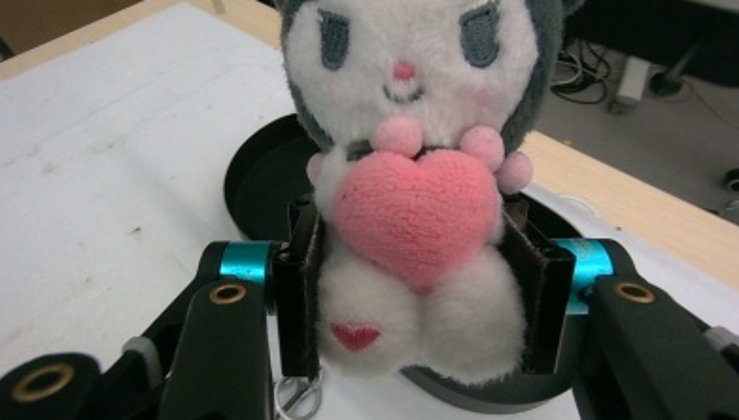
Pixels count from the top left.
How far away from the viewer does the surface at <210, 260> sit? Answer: 3.2 in
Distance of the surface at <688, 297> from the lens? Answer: 11.4 in
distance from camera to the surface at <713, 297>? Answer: 11.4 in
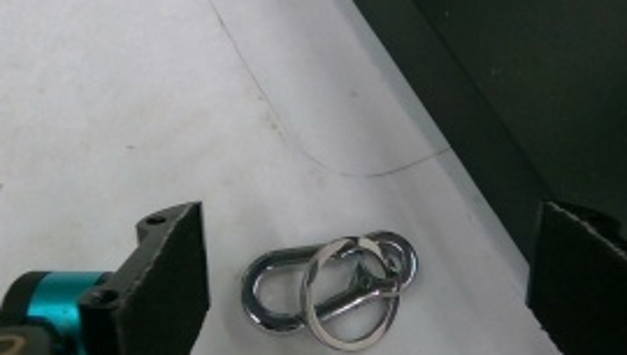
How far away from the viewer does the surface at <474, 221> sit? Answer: 5.9 in
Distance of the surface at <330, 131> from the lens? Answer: 6.2 in
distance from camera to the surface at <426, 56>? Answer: 5.7 in
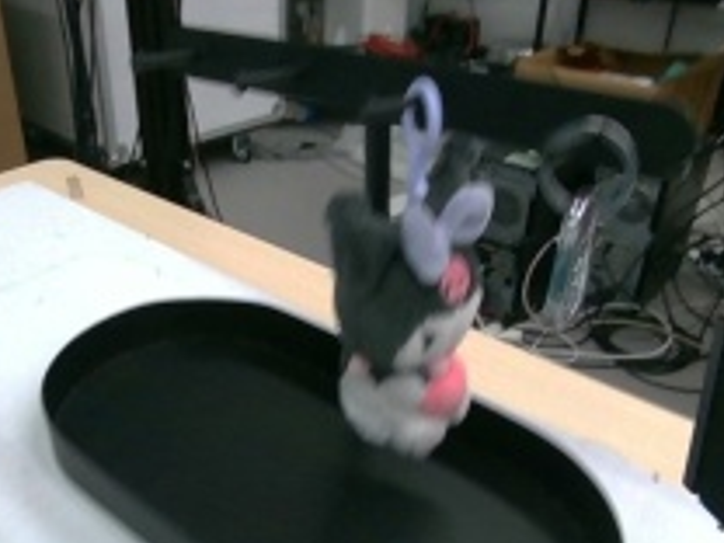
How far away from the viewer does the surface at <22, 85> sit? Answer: 94.9 in
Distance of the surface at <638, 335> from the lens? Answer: 68.6 in
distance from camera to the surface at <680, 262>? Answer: 78.7 in
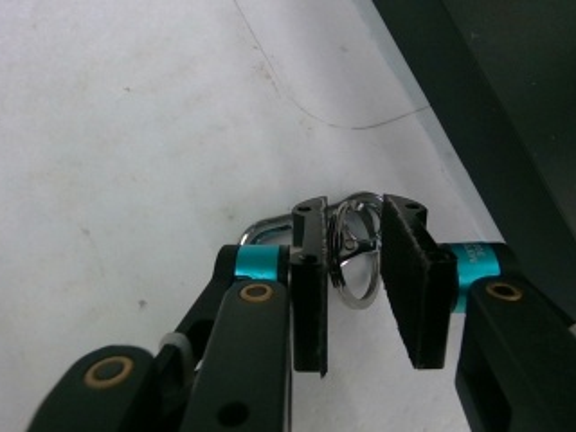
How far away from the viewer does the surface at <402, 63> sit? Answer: 5.1 in
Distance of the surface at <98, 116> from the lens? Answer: 4.8 in
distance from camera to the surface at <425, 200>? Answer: 4.9 in
